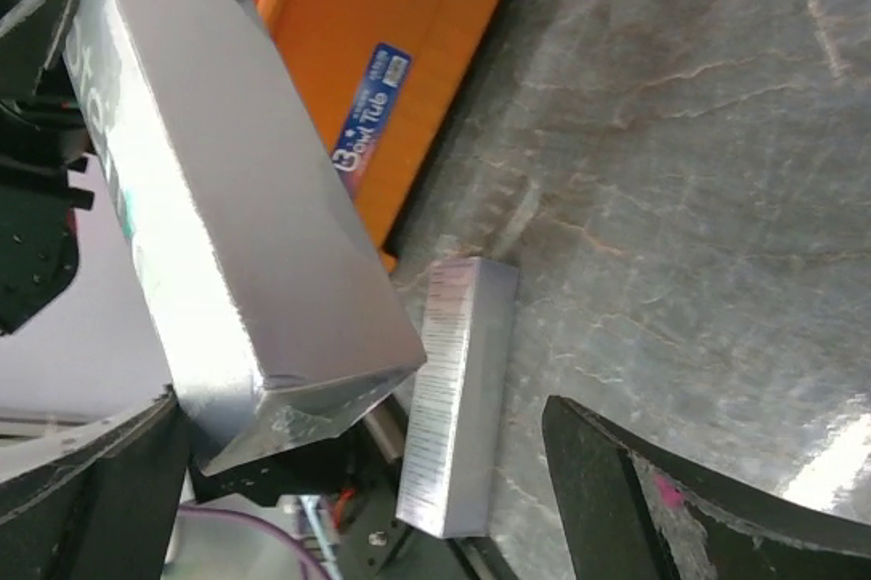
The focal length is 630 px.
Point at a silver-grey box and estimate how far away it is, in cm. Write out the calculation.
Pixel: (469, 306)
Edges: (439, 536), (474, 258)
Span in pixels = sqrt((474 - 439)**2 + (536 - 258)**2) = 280 px
Physical span ~ 16.7 cm
Depth = focal length * physical span / span in pixels = 630 * 16.7 / 280 = 37.6 cm
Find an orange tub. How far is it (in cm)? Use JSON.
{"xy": [376, 23], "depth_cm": 38.7}
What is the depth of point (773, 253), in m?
0.27
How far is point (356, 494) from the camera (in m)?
0.49
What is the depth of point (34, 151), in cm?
29.2
